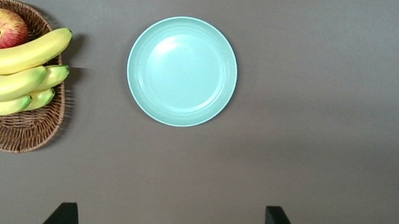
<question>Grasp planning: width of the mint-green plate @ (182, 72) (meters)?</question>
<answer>Maybe 0.200 m.</answer>
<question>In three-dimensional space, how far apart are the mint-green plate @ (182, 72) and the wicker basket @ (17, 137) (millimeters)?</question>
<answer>339 mm</answer>
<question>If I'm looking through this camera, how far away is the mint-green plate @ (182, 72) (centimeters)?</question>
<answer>59.6 cm.</answer>
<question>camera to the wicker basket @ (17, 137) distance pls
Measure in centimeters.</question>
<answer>60.5 cm or so.</answer>
